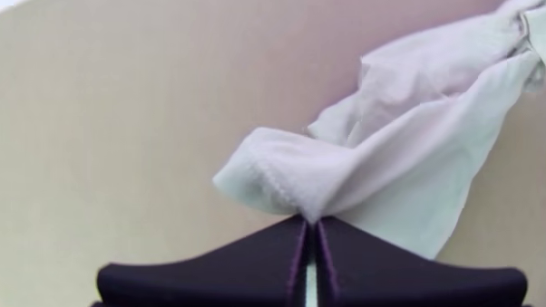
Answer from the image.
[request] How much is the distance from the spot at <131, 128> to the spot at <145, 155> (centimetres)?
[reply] Approximately 3.3 cm
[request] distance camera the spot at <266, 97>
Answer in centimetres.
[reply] Approximately 32.3 cm
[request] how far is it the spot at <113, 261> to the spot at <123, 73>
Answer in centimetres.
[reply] Approximately 19.3 cm
